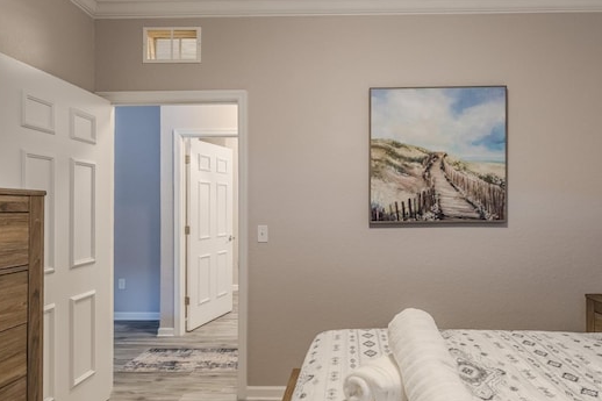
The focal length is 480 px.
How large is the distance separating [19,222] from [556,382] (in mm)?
2019

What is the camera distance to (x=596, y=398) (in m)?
1.44

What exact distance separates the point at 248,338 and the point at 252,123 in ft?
4.74

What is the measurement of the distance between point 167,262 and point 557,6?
4.01 metres

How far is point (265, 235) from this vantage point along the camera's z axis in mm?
3211

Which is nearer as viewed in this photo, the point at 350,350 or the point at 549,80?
the point at 350,350

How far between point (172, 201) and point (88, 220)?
1.97 m

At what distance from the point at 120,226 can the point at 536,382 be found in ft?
15.8

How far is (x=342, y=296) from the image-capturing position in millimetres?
3169

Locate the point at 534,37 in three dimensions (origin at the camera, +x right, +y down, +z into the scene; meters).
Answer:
(1.53, -1.07, 3.08)

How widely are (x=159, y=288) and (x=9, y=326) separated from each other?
12.0ft

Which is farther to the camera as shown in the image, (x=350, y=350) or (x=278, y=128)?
(x=278, y=128)

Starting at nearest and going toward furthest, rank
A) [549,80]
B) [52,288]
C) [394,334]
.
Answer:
[394,334], [52,288], [549,80]

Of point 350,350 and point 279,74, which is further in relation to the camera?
point 279,74

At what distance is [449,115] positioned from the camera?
3.10 meters

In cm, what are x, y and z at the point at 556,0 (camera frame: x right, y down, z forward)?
(165, -129, 302)

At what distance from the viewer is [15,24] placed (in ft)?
8.18

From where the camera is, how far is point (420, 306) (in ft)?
10.3

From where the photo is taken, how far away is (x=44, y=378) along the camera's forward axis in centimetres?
256

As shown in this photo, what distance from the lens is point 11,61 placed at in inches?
90.4

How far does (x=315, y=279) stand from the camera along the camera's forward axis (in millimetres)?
3187

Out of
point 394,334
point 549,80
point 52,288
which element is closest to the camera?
point 394,334

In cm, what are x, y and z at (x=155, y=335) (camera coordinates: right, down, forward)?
(-146, 135, 485)
